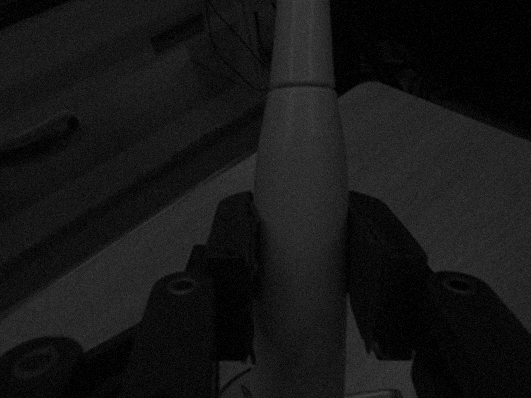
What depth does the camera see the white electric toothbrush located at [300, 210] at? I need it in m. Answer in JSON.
{"value_m": 0.09}

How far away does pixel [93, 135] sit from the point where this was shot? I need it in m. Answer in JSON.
{"value_m": 1.71}

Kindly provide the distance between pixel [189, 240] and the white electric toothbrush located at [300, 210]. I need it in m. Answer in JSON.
{"value_m": 0.33}

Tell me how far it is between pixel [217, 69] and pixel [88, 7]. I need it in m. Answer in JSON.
{"value_m": 0.78}

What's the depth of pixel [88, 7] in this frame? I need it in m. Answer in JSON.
{"value_m": 1.13}

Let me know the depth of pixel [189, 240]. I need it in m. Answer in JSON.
{"value_m": 0.40}

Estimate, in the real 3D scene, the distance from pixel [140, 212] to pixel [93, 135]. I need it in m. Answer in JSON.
{"value_m": 0.58}

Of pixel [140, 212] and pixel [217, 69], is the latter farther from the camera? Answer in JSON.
{"value": true}

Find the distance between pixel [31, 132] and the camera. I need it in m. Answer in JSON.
{"value_m": 1.63}

